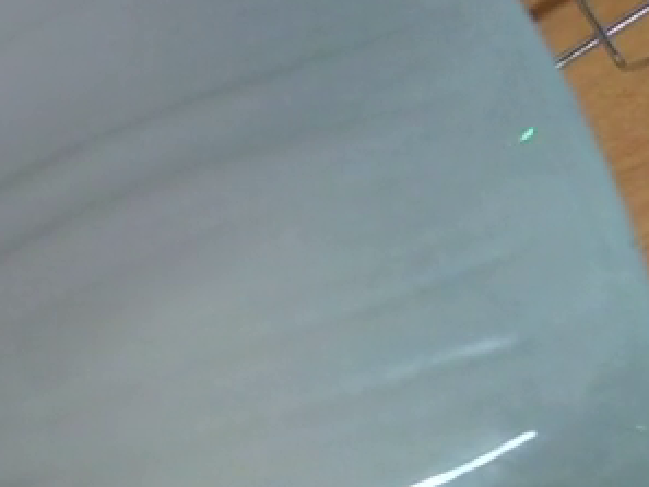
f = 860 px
Input: Between the surface at (503, 79) and the surface at (641, 151), which is at greater depth?
A) the surface at (503, 79)
B) the surface at (641, 151)
Output: B) the surface at (641, 151)
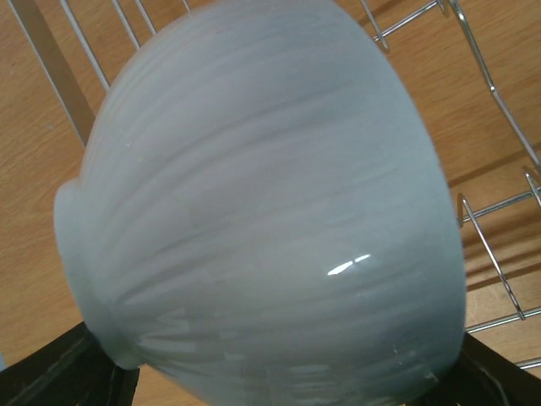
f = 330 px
Input: Between the surface at (115, 18) and the surface at (513, 243), which is at greater depth?
A) the surface at (513, 243)
B) the surface at (115, 18)
Output: B) the surface at (115, 18)
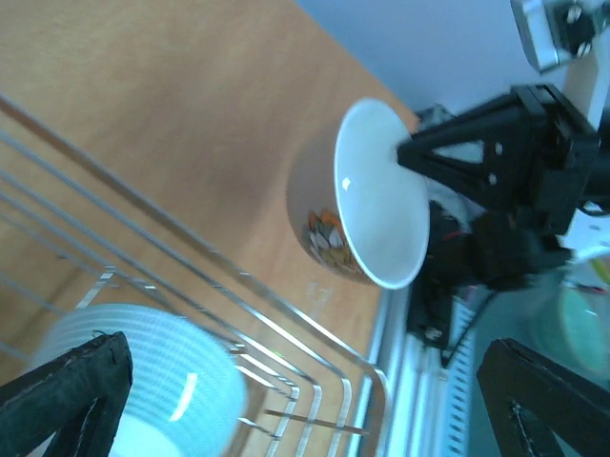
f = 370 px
Input: Between the surface at (432, 229) and the surface at (335, 362), which is at greater depth?
A) the surface at (432, 229)
B) the surface at (335, 362)
Output: A) the surface at (432, 229)
